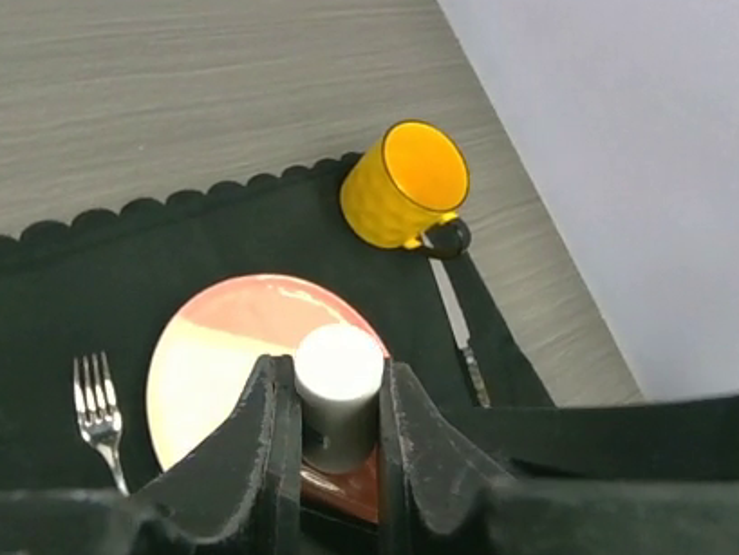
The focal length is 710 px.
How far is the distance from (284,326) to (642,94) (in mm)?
445

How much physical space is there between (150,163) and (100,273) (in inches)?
4.38

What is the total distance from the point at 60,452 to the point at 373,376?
1.303 feet

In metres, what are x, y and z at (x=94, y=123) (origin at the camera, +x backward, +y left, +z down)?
(-0.563, 0.219, -0.122)

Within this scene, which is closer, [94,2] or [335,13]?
[94,2]

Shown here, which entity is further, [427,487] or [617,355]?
[617,355]

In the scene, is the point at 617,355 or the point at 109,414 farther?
the point at 617,355

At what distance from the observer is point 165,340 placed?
0.505 m

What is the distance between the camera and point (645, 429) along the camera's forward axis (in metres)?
0.141

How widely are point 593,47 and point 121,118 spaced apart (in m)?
0.489

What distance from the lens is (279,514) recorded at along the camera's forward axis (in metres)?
0.081

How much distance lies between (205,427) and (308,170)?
26.0 cm

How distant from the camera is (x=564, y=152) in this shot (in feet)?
2.672

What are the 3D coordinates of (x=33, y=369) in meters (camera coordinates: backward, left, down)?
(-0.462, 0.223, 0.061)

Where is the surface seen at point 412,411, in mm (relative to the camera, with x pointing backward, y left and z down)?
(-113, -7, 21)

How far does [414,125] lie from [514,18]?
300 millimetres

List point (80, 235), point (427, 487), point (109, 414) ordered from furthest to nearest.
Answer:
1. point (80, 235)
2. point (109, 414)
3. point (427, 487)

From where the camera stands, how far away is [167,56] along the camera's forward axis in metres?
0.624

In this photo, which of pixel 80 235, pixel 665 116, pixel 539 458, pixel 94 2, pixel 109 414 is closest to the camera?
pixel 539 458

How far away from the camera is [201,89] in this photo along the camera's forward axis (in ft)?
2.065

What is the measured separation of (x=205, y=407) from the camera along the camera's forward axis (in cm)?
50.6

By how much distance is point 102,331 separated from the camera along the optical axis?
49.4 centimetres

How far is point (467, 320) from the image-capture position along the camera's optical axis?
0.671m
